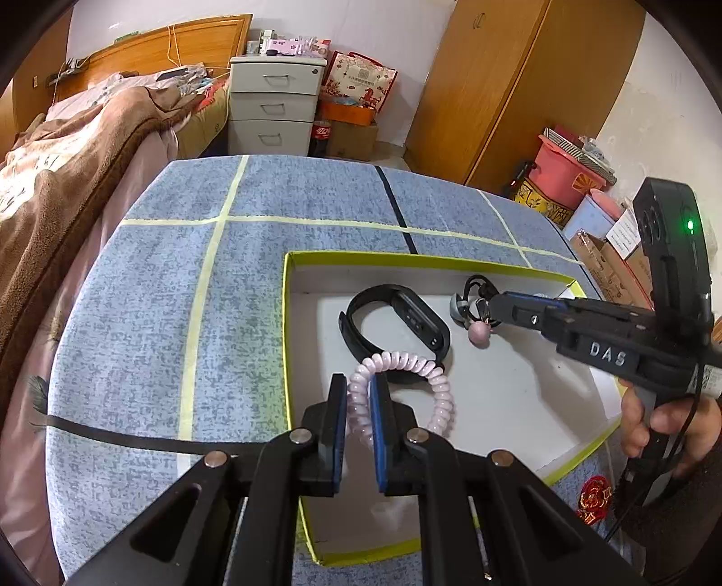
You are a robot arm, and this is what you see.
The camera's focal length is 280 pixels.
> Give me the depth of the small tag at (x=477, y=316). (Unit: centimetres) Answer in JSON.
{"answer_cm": 17.9}
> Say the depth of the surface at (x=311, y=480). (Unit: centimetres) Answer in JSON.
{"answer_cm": 6.4}
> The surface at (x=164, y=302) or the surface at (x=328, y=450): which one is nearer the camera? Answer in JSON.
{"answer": "surface at (x=328, y=450)"}
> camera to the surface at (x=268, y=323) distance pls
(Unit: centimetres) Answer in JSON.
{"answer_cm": 15.3}
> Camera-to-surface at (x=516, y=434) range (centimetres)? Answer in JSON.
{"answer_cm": 14.4}
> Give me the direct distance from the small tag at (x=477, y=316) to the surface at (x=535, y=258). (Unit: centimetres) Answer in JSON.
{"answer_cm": 18.0}
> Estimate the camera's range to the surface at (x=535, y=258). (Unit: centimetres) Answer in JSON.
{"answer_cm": 28.1}
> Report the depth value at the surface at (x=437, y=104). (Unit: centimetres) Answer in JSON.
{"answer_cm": 110.0}
